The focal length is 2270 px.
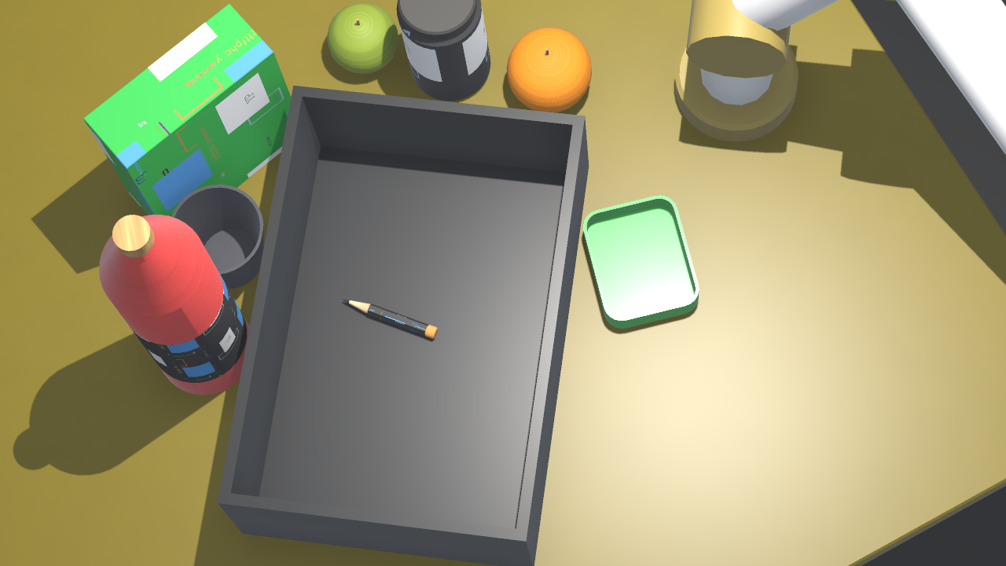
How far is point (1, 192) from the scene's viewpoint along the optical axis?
2.127m

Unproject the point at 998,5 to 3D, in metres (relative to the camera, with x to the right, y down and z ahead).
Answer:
(0.385, -0.215, 1.767)

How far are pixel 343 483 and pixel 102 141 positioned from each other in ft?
1.203

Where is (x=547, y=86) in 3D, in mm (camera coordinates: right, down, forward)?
(40, -177, 2058)

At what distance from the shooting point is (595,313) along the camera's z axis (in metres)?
2.052

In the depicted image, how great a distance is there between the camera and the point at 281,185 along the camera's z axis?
78.02 inches

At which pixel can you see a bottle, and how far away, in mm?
(175, 302), 1827 mm

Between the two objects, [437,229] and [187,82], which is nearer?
[187,82]

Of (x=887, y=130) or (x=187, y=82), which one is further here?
(x=887, y=130)

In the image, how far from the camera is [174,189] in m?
2.023

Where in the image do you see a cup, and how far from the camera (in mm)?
[226, 229], 2097 mm

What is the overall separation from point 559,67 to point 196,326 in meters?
0.419

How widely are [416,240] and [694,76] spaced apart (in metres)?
0.295

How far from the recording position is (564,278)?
6.438 ft

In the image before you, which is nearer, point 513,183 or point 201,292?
point 201,292

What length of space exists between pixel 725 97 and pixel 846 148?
0.413 feet

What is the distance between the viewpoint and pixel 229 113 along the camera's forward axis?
6.506 ft

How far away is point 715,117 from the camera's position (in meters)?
2.067

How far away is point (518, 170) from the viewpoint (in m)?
2.098
